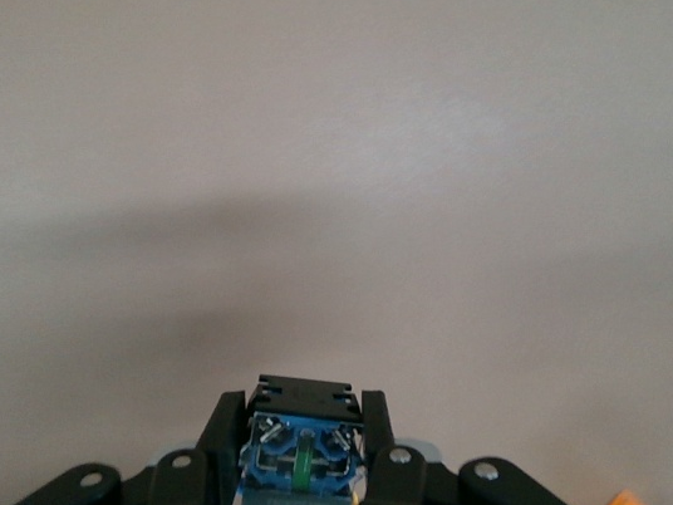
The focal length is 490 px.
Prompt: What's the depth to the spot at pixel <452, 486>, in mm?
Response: about 114 millimeters

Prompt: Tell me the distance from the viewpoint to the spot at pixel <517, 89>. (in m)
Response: about 0.343 meters

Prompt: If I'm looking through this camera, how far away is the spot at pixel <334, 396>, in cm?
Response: about 16.5 centimeters

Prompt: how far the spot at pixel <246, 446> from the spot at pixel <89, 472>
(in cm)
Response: about 5.1 centimeters

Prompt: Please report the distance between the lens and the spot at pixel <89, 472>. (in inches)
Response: about 4.3 inches

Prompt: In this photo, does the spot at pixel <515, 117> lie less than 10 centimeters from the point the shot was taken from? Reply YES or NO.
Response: NO

